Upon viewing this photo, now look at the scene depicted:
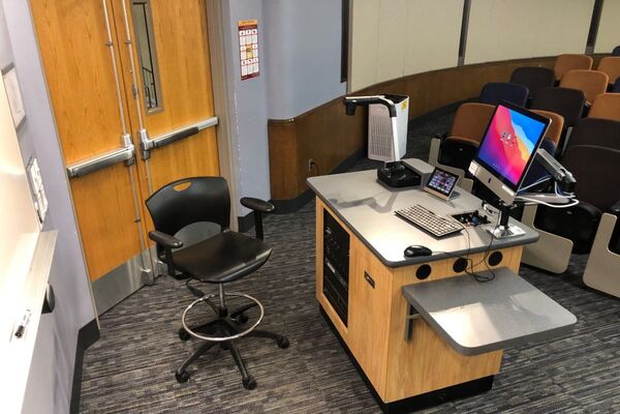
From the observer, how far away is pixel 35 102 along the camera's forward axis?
7.38 feet

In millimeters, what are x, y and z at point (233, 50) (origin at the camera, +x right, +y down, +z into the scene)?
(-560, -1138, 3488)

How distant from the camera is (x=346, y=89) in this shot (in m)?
5.23

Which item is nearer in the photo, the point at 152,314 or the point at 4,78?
the point at 4,78

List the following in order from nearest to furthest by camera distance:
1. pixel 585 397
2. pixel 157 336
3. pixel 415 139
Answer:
1. pixel 585 397
2. pixel 157 336
3. pixel 415 139

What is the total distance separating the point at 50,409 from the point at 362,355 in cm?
135

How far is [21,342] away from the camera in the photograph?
130cm

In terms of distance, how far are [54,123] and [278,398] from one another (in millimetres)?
1738

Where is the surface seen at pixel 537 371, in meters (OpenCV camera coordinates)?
(1.19, 0.85, 2.50)

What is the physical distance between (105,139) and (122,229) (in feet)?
1.93

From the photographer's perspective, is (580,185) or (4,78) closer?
(4,78)

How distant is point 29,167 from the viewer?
78.0 inches

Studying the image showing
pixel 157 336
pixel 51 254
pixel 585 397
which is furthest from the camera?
pixel 157 336

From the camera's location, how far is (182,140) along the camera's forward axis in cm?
339

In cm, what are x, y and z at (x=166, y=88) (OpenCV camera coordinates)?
(-95, -79, 320)

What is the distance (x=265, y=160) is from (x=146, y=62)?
1.42m

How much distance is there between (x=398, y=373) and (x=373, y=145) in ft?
12.6

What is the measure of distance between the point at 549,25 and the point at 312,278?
748 centimetres

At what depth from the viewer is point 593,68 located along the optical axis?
8.30 metres

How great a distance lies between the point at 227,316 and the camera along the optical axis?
8.90 feet

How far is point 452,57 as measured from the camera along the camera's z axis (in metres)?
7.52

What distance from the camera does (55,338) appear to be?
2.15 metres

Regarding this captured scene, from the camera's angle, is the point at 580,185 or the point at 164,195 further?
the point at 580,185
